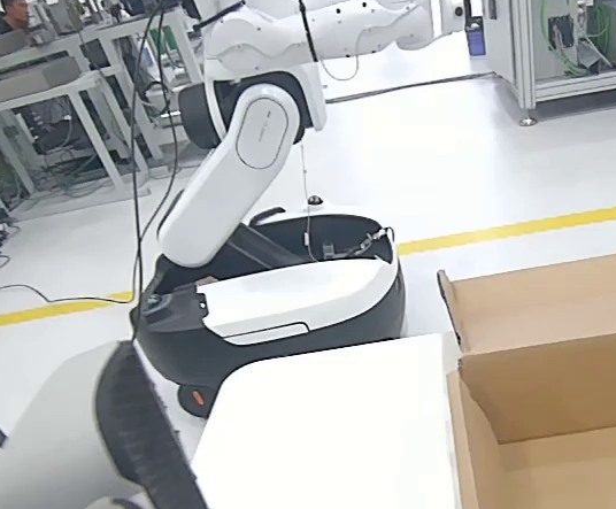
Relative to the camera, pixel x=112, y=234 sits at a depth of 2953 millimetres.
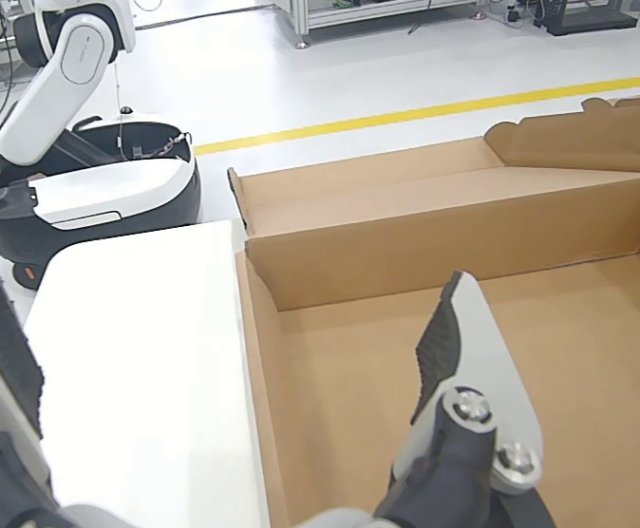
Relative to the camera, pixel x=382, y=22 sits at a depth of 3040 millimetres.
